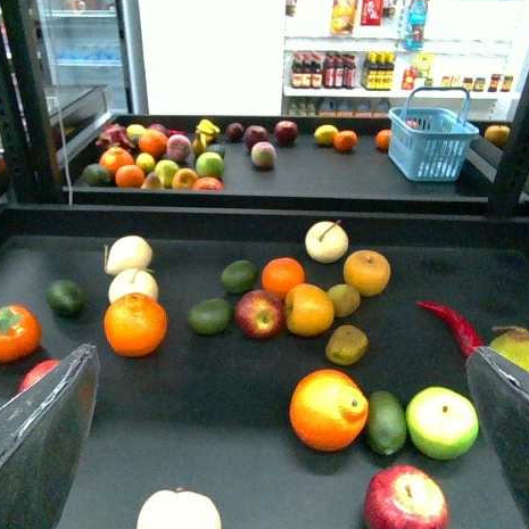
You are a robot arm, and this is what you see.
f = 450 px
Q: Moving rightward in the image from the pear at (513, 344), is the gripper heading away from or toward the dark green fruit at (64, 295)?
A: away from
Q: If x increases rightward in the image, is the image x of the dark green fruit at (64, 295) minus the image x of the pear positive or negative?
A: negative
